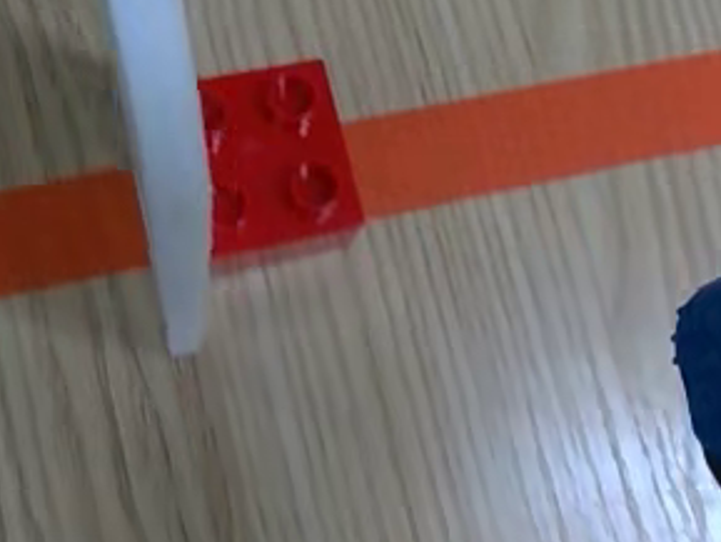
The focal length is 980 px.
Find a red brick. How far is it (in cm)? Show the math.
Position in the image: (285, 163)
Endpoints: (258, 70), (290, 242)
Size in the image = √((290 − 258)² + (242 − 70)²) = 175 px
True size ≈ 3.1 cm
Depth = focal length × true size ÷ size in the image = 980 × 3.1 ÷ 175 = 17.4 cm
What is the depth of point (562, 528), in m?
0.188
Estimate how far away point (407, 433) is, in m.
0.187
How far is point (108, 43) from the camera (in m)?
0.189
